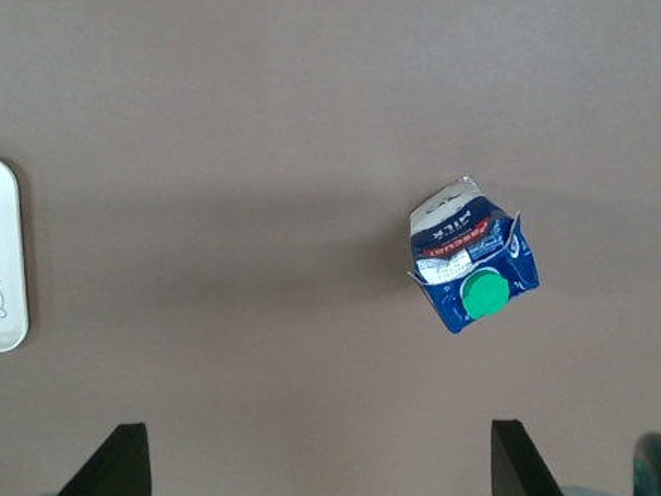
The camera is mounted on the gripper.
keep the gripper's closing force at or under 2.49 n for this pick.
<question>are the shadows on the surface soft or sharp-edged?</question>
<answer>they're mostly soft and blurry.</answer>
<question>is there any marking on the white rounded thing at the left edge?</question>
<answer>yes, there's a small line drawing near its lower end, partly cut off by the edge of the photo.</answer>
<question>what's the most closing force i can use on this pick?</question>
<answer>you can use up to 2.49 n.</answer>
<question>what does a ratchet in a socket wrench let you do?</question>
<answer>it lets you keep turning a fastener one way without taking the wrench off between strokes.</answer>
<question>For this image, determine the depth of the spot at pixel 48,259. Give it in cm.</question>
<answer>around 64.8 cm</answer>
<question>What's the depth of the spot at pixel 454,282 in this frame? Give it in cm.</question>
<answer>around 40.1 cm</answer>
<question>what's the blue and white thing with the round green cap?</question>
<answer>it's a milk carton.</answer>
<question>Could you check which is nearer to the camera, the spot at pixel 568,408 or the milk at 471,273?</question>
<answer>the milk at 471,273</answer>
